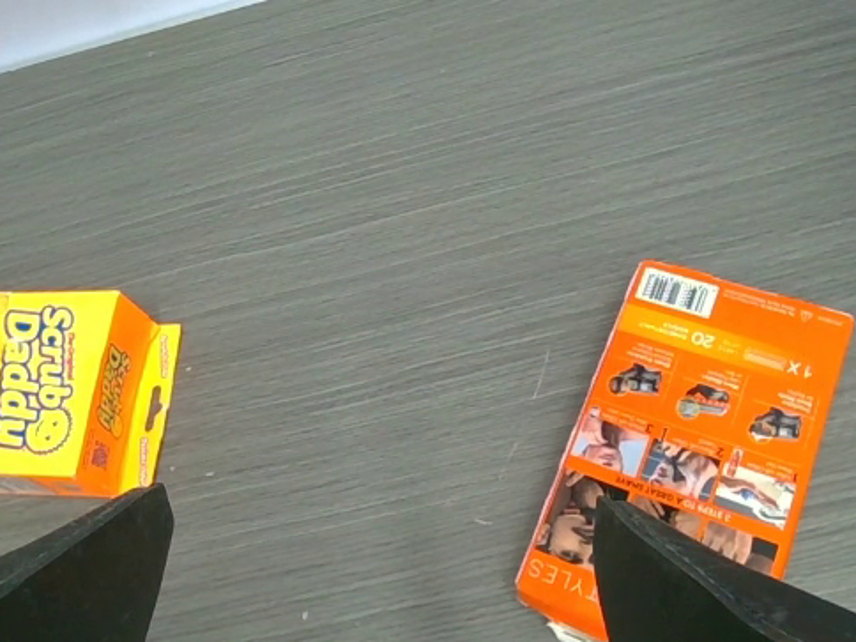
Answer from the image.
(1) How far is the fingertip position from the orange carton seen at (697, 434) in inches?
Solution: Close to 9.4 inches.
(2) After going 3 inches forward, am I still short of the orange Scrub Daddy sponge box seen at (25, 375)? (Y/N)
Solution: Y.
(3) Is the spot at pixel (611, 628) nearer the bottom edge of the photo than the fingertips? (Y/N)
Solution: Y.
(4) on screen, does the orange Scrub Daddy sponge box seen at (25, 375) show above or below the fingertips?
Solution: In the photo, the orange Scrub Daddy sponge box seen at (25, 375) is above the fingertips.
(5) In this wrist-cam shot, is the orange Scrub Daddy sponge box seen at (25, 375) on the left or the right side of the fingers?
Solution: From what I can see, left.
